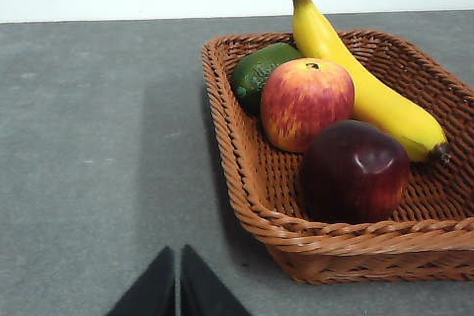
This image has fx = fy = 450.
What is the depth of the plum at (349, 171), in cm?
26.5
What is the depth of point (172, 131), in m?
0.413
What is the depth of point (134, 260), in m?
0.279
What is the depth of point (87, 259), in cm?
28.1
